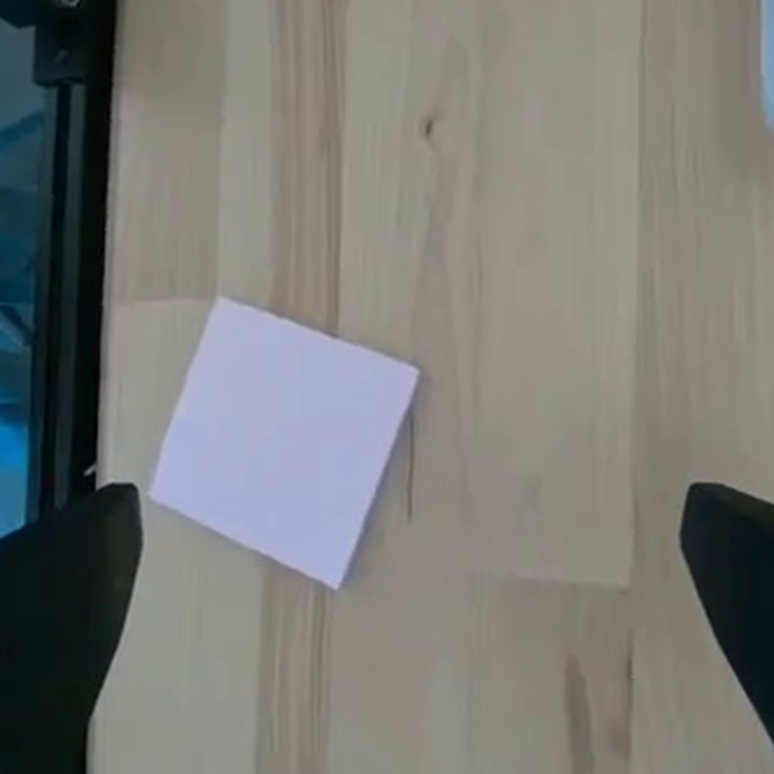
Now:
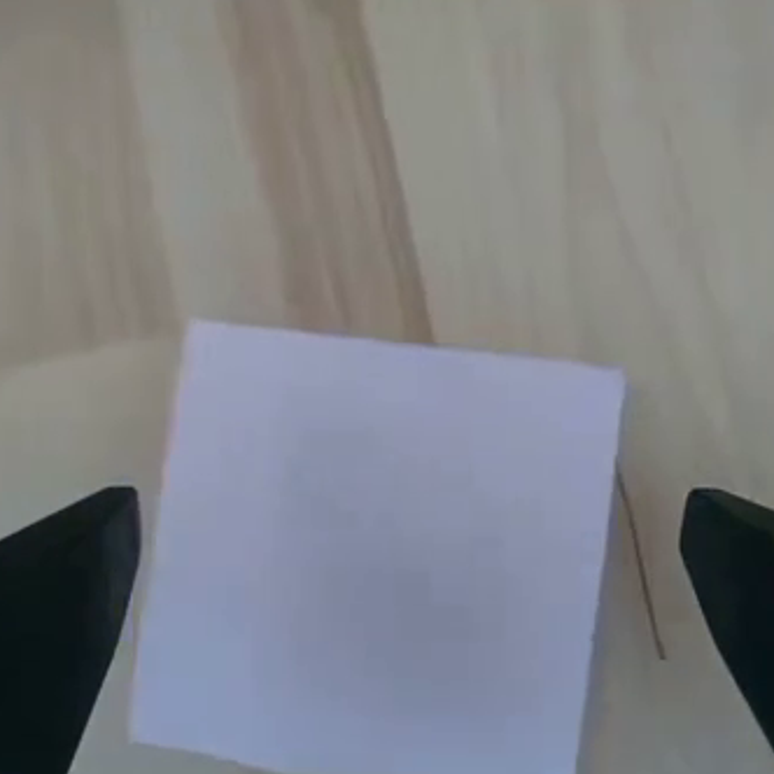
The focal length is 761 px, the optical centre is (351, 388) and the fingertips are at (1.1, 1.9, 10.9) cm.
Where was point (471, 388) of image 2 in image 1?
[344, 360]
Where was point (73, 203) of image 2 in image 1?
[178, 217]
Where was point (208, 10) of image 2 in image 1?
[266, 121]
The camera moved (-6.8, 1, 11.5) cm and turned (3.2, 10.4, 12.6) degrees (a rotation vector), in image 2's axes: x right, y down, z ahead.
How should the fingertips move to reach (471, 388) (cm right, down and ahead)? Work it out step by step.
Match in image 1: (344, 360)
Lens distortion: small
With the camera's turn undone = (344, 360) rotated by (-3.2, -10.4, -12.6) degrees = (204, 420)
Shift in x = 204 - 471 = -267 px
Pixels from centre = 204 - 351 = -147 px
Depth = (focal length · move right - pixels from centre · move ahead) / shift = (761 · (-6.8) - (-147) · 11.5) / (-267) = (-5174.8 - (-1690.5)) / (-267) = -3484.3 / (-267) = 13.0 cm
Right of the camera = (x - centre x) · depth / focal length = (471 - 351) · 13.0 / 761 = 2.0 cm
Down from the camera = (y - centre y) · depth / focal length = (388 - 388) · 13.0 / 761 = 0.0 cm
Offset = (right, down, depth) - fingertips = (2.0, 0.0, 13.0) - (1.1, 1.9, 10.9) = (0.9, -1.9, 2.1) cm
If I closed now, would that point be between the fingertips? no
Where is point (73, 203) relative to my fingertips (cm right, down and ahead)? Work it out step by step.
Match in image 1: (178, 217)
Lens distortion: small
With the camera's turn undone = (178, 217) rotated by (-3.2, -10.4, -12.6) degrees = (-3, 311)
Shift in y = 311 - 203 = 108 px
Pixels from centre = 311 - 388 = -77 px
Depth = (focal length · move down - pixels from centre · move ahead) / shift = (761 · 1 - (-77) · 11.5) / 108 = (761 - (-885.5)) / 108 = 1646.5 / 108 = 15.2 cm
Right of the camera = (x - centre x) · depth / focal length = (73 - 351) · 15.2 / 761 = -5.6 cm
Down from the camera = (y - centre y) · depth / focal length = (203 - 388) · 15.2 / 761 = -3.7 cm
Offset = (right, down, depth) - fingertips = (-5.6, -3.7, 15.2) - (1.1, 1.9, 10.9) = (-6.7, -5.6, 4.3) cm
If I closed now, would that point be between the fingertips? no
